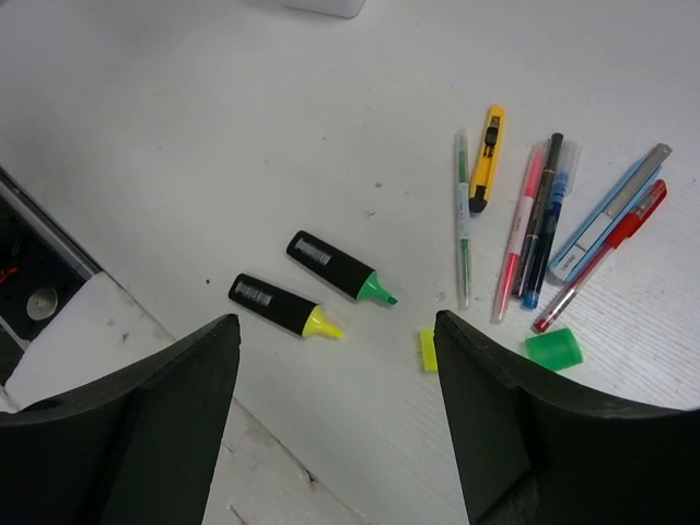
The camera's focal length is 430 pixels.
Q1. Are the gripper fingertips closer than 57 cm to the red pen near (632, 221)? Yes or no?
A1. Yes.

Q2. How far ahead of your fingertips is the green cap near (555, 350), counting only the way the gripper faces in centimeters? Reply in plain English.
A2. 6.3 cm more.

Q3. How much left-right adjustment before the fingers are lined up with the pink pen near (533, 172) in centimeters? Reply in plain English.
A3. Maybe 15.0 cm to the right.

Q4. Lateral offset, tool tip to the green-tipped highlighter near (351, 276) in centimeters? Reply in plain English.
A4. Approximately 0.5 cm to the right.

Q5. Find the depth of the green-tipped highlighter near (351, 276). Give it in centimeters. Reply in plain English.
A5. 33.0 cm or so.

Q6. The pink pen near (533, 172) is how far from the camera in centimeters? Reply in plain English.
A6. It's 34.1 cm away.

